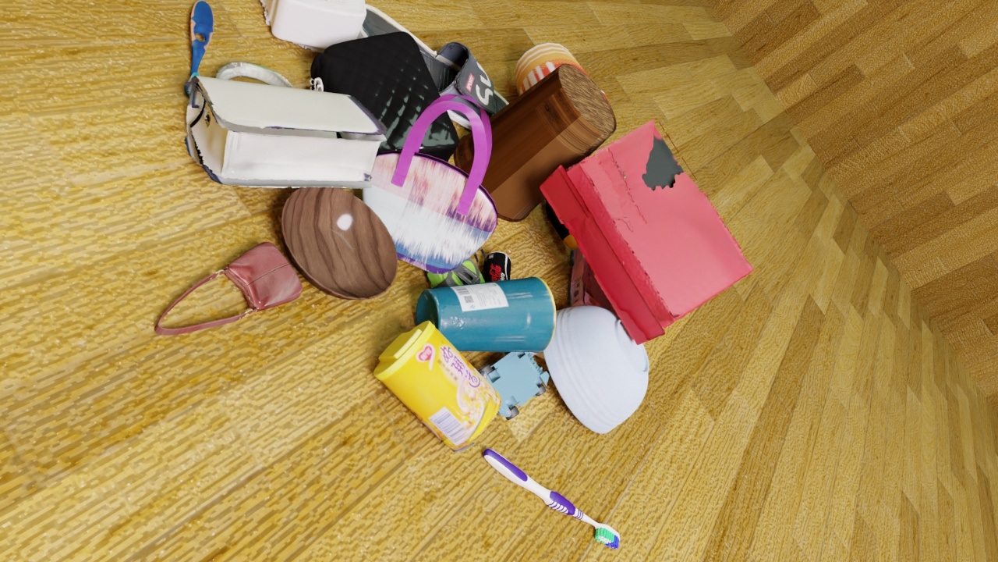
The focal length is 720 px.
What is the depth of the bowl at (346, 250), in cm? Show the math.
Endpoints: (284, 243), (393, 243)
Real span: about 9.9 cm
Span in the image = 393 - 284 = 109 px
Depth = focal length * real span / span in the image = 720 * 9.9 / 109 = 65.4 cm
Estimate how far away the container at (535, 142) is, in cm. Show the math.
Endpoints: (484, 186), (602, 91)
Real span: about 18.7 cm
Span in the image = sqrt((602 - 484)^2 + (186 - 91)^2) = 151 px
Depth = focal length * real span / span in the image = 720 * 18.7 / 151 = 89.2 cm
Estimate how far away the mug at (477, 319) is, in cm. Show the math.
Endpoints: (415, 315), (556, 315)
Real span: about 13.8 cm
Span in the image = 556 - 415 = 141 px
Depth = focal length * real span / span in the image = 720 * 13.8 / 141 = 70.5 cm
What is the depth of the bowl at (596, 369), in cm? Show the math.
Endpoints: (598, 306), (598, 433)
Real span: about 14.4 cm
Span in the image = 433 - 306 = 127 px
Depth = focal length * real span / span in the image = 720 * 14.4 / 127 = 81.6 cm
